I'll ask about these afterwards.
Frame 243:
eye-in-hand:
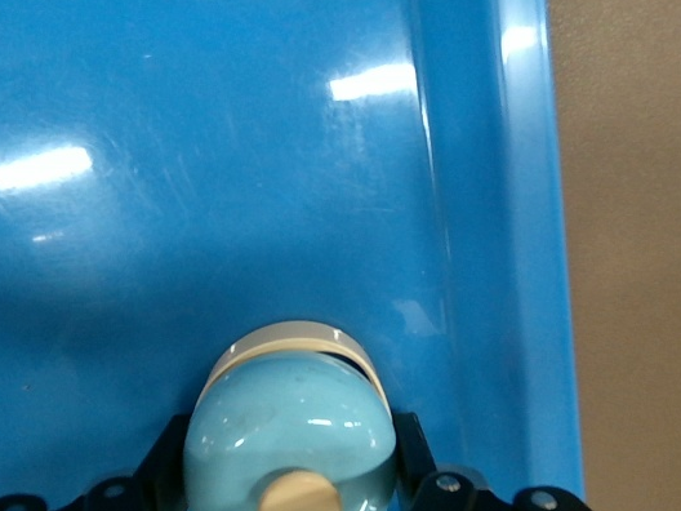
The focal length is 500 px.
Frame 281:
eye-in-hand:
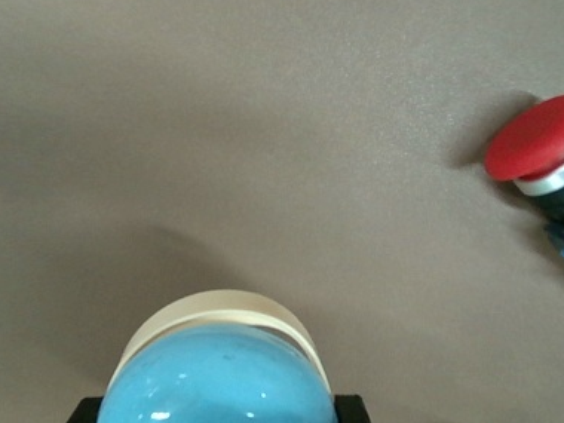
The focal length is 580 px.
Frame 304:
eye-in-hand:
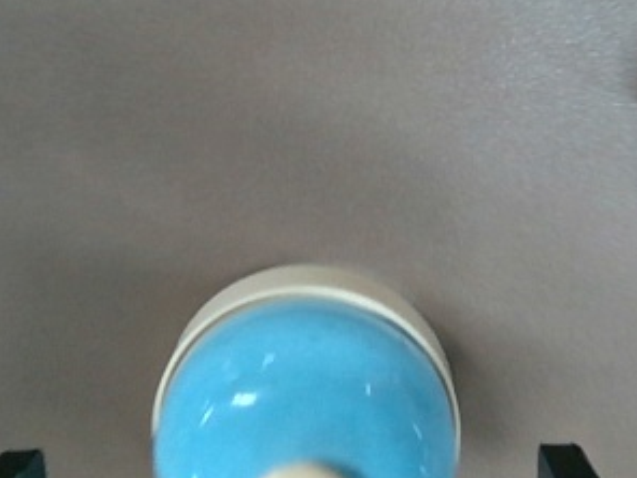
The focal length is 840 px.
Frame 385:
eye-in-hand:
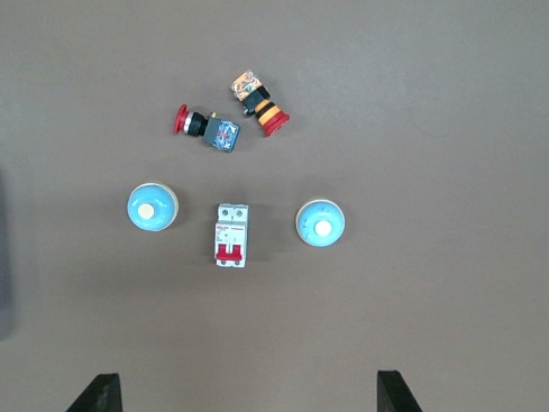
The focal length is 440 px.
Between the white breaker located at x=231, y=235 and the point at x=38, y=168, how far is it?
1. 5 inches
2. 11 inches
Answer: 2
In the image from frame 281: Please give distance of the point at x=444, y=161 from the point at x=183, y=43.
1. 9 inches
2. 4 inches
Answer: 2
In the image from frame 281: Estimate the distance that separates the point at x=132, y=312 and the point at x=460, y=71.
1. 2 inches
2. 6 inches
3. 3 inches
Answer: 2
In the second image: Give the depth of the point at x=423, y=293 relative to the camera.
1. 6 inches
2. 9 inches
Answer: 2
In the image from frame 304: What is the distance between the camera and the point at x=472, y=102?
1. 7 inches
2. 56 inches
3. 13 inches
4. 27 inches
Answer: 1
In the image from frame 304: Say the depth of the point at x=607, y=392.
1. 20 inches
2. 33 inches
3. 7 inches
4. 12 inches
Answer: 3
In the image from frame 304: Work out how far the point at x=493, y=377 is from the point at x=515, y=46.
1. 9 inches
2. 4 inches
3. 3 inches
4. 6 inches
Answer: 3
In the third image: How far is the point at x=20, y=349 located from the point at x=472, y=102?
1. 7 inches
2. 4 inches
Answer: 2
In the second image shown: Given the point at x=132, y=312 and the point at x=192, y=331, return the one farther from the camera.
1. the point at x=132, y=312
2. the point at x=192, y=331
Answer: 1
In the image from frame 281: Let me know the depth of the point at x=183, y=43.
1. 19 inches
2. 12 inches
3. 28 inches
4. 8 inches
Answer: 4
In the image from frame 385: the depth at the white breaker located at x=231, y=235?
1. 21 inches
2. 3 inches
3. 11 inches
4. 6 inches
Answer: 1
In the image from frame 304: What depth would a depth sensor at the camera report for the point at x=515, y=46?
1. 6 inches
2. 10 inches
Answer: 1
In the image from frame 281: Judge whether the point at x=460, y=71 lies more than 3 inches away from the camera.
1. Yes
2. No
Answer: 1
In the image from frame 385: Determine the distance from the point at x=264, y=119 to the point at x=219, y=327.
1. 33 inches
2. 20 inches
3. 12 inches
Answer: 3
